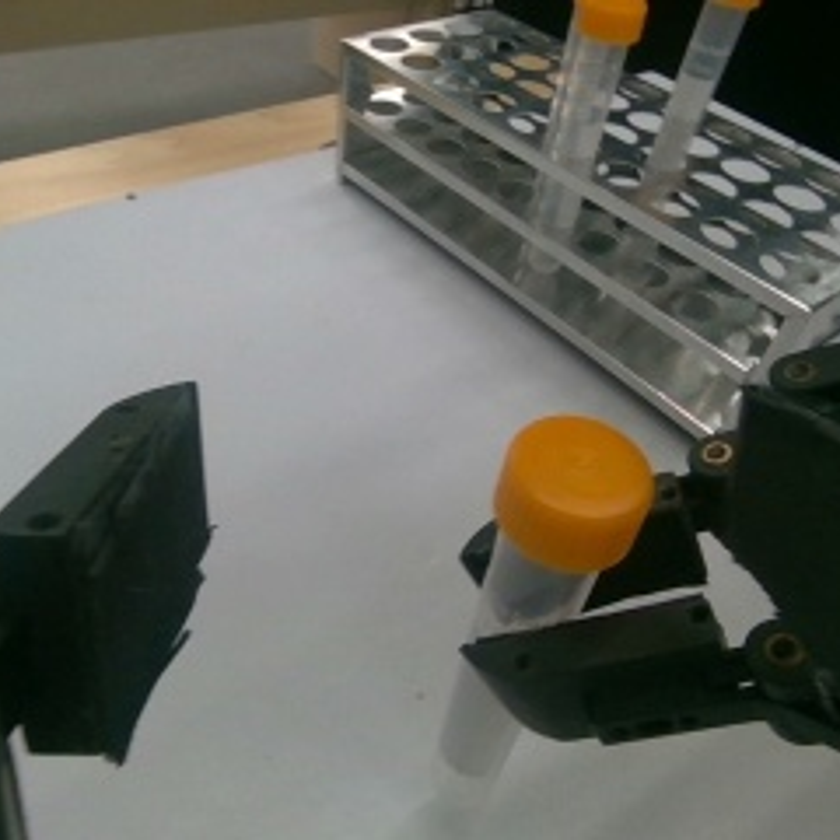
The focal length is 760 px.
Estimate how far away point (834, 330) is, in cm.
25.7
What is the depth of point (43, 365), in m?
0.288
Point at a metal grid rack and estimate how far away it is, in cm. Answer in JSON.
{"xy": [715, 278], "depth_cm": 26.6}
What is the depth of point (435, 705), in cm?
20.8
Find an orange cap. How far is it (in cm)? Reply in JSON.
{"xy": [575, 484], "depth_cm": 10.3}
